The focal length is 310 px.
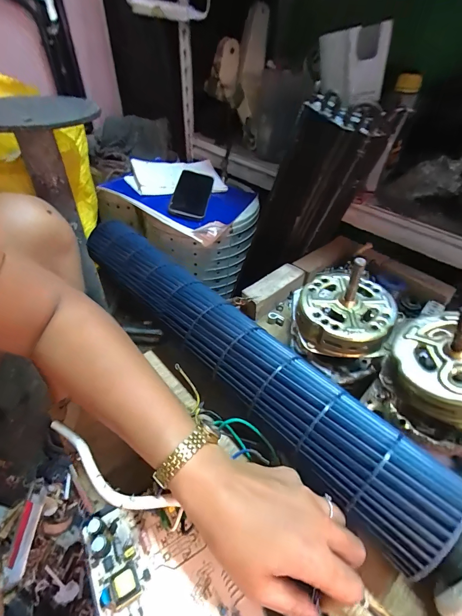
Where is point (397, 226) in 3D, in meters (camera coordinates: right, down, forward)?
(0.313, -0.152, 0.581)

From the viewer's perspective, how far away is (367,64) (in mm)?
568

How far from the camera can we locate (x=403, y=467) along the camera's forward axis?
9.66 inches

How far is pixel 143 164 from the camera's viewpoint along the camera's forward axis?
2.578 feet

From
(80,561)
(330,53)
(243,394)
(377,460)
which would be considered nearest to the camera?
(377,460)

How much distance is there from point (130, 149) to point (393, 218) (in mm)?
658

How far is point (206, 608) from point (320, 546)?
0.106m

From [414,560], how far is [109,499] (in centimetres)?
23.1

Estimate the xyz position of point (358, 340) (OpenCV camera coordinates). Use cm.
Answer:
(13.8, 3.6, 33.5)

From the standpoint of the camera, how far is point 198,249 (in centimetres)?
71.2

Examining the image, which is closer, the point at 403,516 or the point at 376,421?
the point at 403,516

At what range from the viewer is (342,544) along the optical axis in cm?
22.7

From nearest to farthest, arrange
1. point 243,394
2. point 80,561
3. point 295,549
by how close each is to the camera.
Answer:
point 295,549 → point 243,394 → point 80,561

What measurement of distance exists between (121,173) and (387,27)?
60.1 centimetres

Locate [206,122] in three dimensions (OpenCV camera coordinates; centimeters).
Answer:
(-7.4, -55.8, 92.8)

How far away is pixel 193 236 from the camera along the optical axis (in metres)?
0.643

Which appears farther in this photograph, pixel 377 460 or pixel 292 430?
pixel 292 430

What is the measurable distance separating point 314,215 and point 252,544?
1.663ft

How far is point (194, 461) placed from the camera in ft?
0.779

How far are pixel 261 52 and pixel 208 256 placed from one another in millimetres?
669

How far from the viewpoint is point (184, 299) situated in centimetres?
39.1

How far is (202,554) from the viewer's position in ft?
0.850

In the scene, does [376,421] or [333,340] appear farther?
[333,340]
